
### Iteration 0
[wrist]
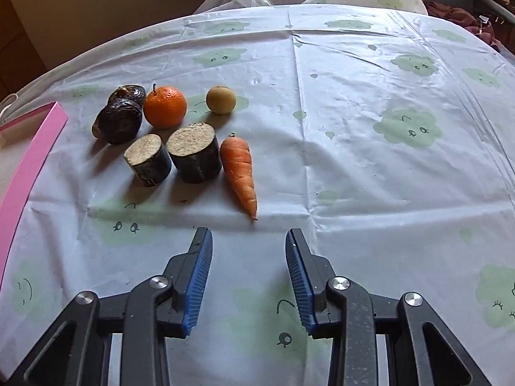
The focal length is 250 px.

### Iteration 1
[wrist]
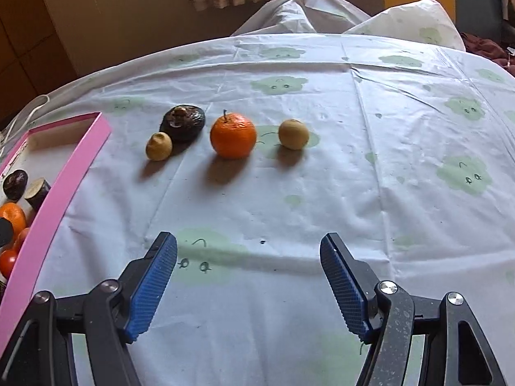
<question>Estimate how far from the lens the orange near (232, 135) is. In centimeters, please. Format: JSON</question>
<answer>{"value_cm": 19.6}</answer>

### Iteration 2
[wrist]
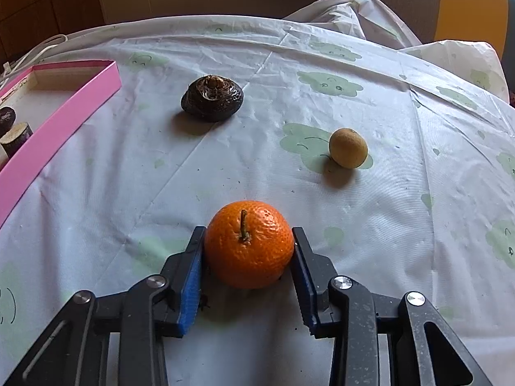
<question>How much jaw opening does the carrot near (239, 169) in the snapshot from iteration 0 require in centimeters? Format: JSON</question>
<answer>{"value_cm": 1.7}</answer>
